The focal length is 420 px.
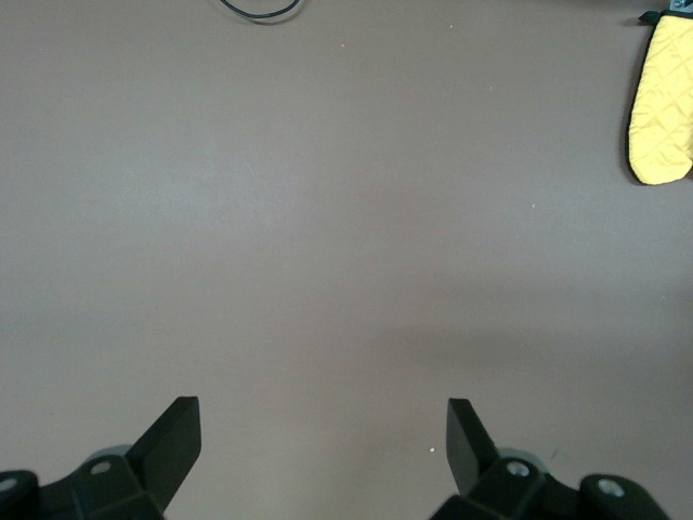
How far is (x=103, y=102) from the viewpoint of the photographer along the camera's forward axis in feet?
1.950

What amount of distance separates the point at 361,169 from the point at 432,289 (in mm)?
203

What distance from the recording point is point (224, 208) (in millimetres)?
605

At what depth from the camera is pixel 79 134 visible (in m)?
0.597

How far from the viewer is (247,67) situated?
0.593 m

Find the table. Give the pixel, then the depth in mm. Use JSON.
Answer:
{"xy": [321, 433], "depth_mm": 629}

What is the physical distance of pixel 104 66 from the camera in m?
0.591

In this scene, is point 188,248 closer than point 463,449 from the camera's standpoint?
No

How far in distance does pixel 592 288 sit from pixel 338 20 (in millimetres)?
538

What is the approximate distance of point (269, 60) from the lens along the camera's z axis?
59.3 cm

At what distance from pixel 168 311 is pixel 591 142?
666 millimetres

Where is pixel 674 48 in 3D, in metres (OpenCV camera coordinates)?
(0.452, -0.302, 0.582)

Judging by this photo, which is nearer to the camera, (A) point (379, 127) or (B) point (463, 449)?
(B) point (463, 449)

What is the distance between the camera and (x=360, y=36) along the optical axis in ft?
1.943

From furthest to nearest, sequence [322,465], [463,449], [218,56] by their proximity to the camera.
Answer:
[322,465] > [218,56] > [463,449]

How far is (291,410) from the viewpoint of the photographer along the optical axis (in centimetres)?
62.6

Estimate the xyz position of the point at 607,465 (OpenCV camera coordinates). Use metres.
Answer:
(0.396, 0.308, 0.639)

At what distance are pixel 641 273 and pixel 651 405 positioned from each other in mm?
203
